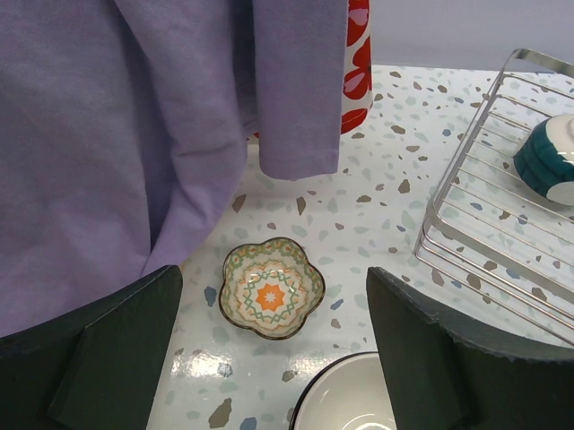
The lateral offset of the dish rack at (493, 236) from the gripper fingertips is 24.9 cm right.
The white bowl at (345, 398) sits 14.9 cm from the gripper's fingertips.
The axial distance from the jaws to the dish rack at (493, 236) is 17.6 cm.
